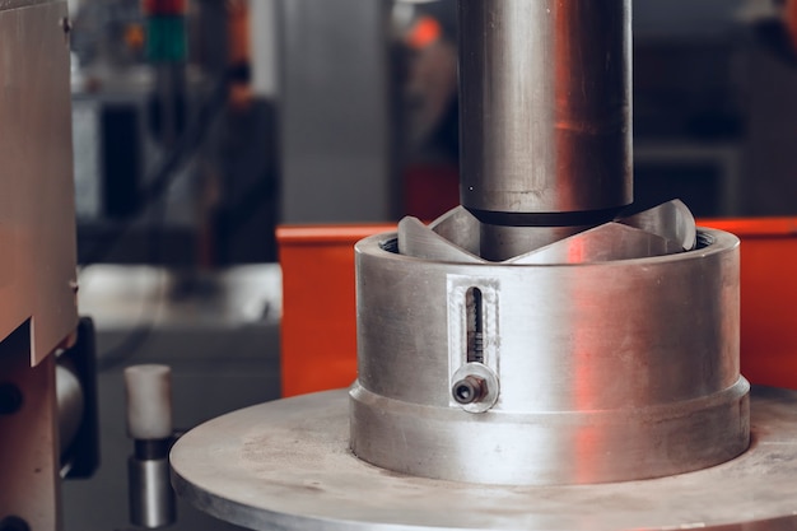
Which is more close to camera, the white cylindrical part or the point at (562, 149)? The point at (562, 149).
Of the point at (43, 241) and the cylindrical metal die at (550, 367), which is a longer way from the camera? The point at (43, 241).
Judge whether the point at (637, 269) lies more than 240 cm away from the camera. No.
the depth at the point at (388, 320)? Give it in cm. 105.3 cm.
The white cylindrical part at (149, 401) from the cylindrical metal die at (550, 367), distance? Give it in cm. 30.0 cm.
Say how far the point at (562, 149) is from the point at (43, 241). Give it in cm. 30.5 cm.
